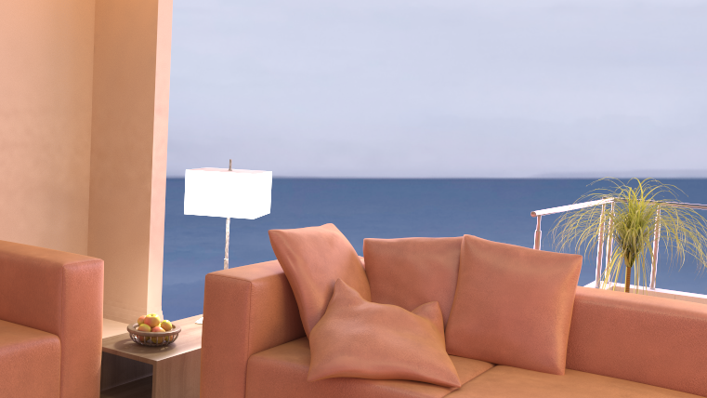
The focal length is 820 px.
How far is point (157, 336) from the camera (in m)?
3.566
